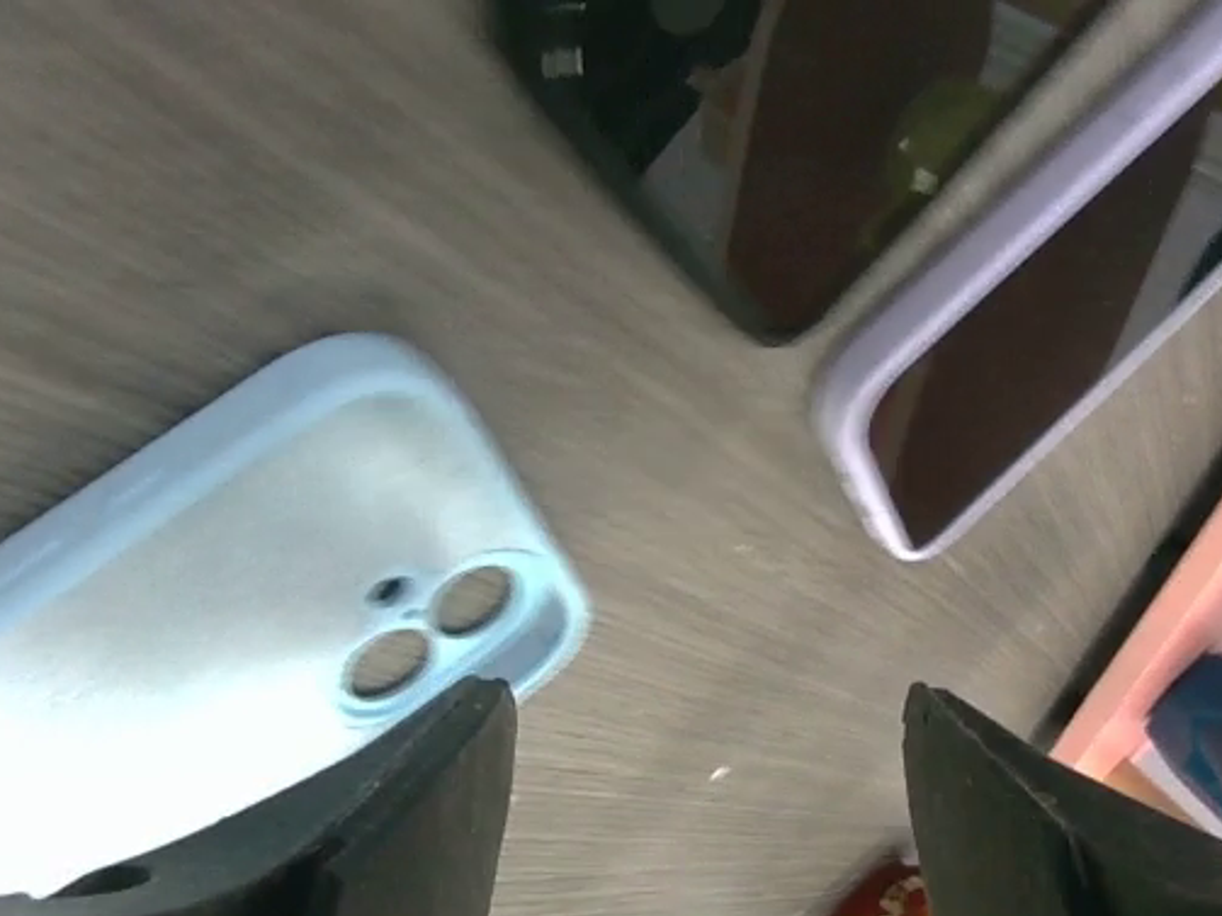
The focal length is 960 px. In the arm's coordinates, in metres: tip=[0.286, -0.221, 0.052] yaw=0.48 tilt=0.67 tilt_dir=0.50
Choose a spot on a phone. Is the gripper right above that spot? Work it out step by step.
Phone: pixel (1218, 139)
Spot straight below the gripper: (564, 554)
Error right in the picture ≈ 0.159 m
Error up in the picture ≈ 0.035 m
Picture right, in the arm's axes = (cos(yaw), sin(yaw)) = (cos(0.48), sin(0.48)) = (0.887, 0.462)
Picture up, in the arm's axes = (-sin(yaw), cos(yaw)) = (-0.462, 0.887)
Move = error right * picture right + error up * picture up = 0.159 * (0.887, 0.462) + 0.035 * (-0.462, 0.887) = (0.125, 0.105) m
Target = tip + move = (0.286, -0.221) + (0.125, 0.105) = (0.411, -0.116) m
Distance to move = sqrt(0.125^2 + 0.105^2) = 0.163 m
Lined up (within 0.02 m)? 0.163 >= 0.02, so no
